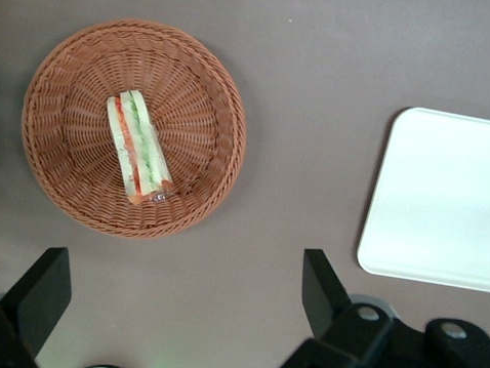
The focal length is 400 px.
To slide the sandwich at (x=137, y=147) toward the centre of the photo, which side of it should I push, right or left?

left

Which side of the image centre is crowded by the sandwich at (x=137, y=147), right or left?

left

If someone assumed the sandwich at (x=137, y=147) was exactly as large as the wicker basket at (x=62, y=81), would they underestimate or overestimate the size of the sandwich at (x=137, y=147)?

overestimate

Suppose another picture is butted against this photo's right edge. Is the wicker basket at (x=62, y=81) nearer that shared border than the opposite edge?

no

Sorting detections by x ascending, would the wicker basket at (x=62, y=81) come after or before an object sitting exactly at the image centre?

before

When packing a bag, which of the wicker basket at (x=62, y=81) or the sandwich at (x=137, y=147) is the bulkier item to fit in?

the wicker basket

